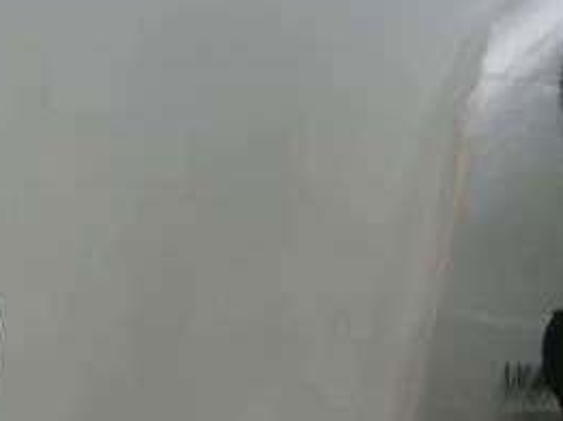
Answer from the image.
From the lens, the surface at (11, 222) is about 16.5in away.
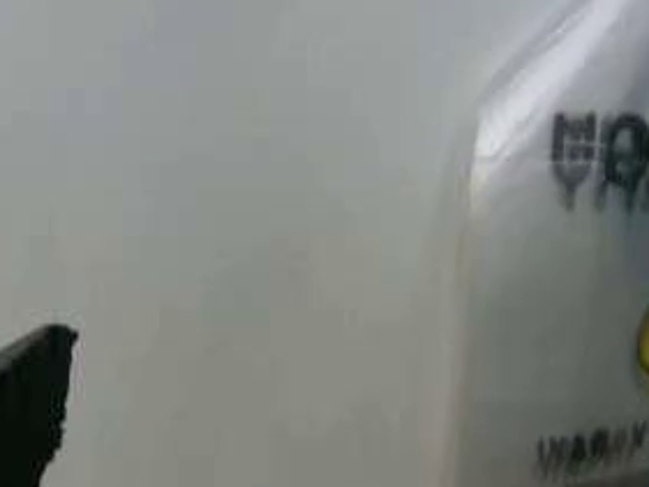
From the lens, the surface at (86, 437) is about 18.1in away.
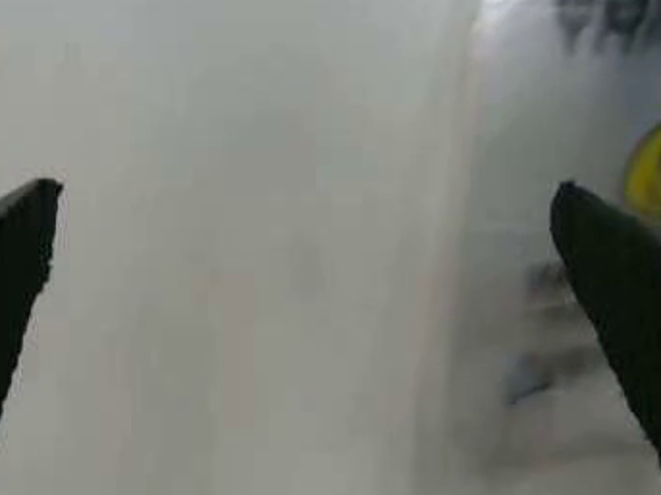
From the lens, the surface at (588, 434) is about 20.4in away.
